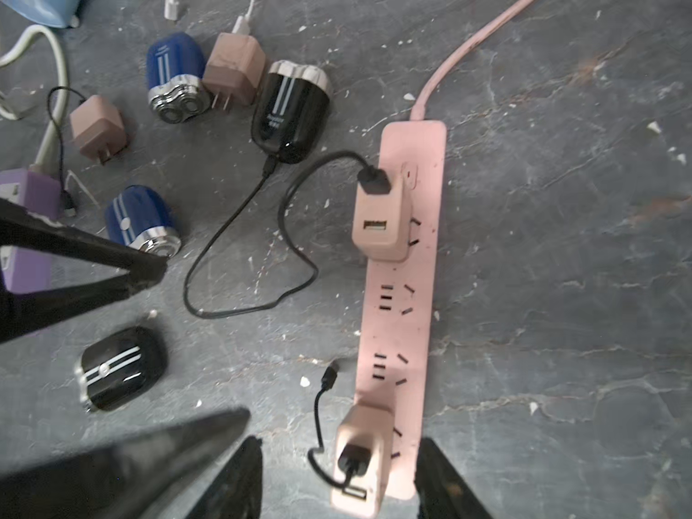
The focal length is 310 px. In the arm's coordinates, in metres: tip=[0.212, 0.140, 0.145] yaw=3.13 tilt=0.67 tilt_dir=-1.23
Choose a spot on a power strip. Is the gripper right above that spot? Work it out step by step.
Power strip: pixel (396, 314)
Spot straight below the gripper: (388, 388)
Gap right in the image ≈ 0.006 m
Gap up in the image ≈ 0.044 m
Image right, in the arm's axes = (cos(yaw), sin(yaw)) = (cos(3.13), sin(3.13)) = (-1.000, 0.012)
Image up, in the arm's axes = (-sin(yaw), cos(yaw)) = (-0.012, -1.000)
Move = gap right × image right + gap up × image up = 0.006 × (-1.000, 0.012) + 0.044 × (-0.012, -1.000) = (-0.007, -0.044) m
Target = tip + move = (0.212, 0.140) + (-0.007, -0.044) = (0.205, 0.096) m
Distance to move = √((-0.007)² + (-0.044)²) = 0.045 m
Lined up (within 0.02 m)? 0.045 ≥ 0.02, so no
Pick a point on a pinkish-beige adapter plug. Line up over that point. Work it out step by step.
Pinkish-beige adapter plug: pixel (97, 122)
Spot straight below the gripper: (388, 388)
Gap right in the image ≈ -0.272 m
Gap up in the image ≈ 0.215 m
Image right, in the arm's axes = (cos(yaw), sin(yaw)) = (cos(3.13), sin(3.13)) = (-1.000, 0.012)
Image up, in the arm's axes = (-sin(yaw), cos(yaw)) = (-0.012, -1.000)
Move = gap right × image right + gap up × image up = -0.272 × (-1.000, 0.012) + 0.215 × (-0.012, -1.000) = (0.269, -0.218) m
Target = tip + move = (0.212, 0.140) + (0.269, -0.218) = (0.481, -0.078) m
Distance to move = √(0.269² + (-0.218)²) = 0.346 m
Lined up already (within 0.02 m)? 0.346 ≥ 0.02, so no
